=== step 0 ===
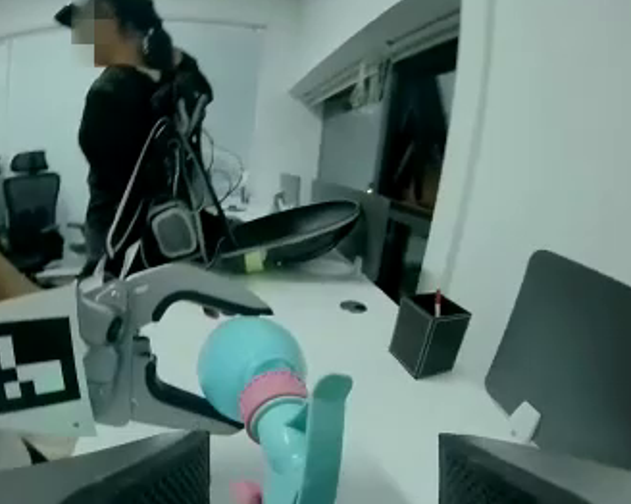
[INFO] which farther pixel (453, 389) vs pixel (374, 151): pixel (374, 151)
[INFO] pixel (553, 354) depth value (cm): 28.3
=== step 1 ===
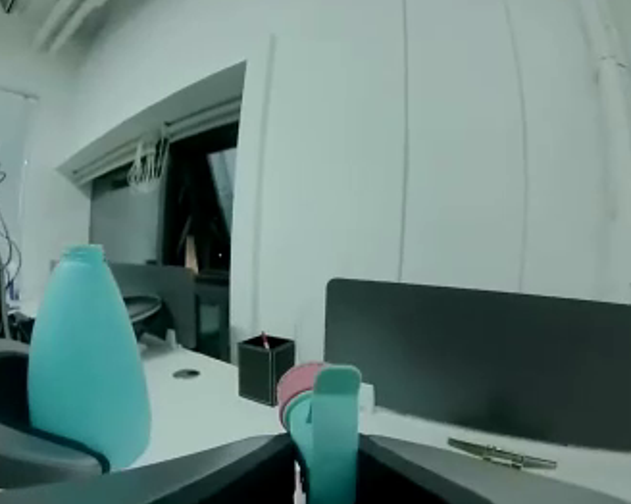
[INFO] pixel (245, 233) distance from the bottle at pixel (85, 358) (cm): 82.1
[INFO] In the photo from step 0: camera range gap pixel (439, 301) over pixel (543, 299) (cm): 18.2
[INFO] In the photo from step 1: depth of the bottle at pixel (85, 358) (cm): 13.2
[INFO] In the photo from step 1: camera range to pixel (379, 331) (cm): 49.2
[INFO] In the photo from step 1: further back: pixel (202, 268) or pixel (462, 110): pixel (202, 268)
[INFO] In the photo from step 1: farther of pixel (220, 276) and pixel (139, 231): pixel (139, 231)
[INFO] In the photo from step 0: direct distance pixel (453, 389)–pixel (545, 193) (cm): 45.2
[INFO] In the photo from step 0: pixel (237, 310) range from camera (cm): 22.0
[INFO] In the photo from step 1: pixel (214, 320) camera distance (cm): 143.7
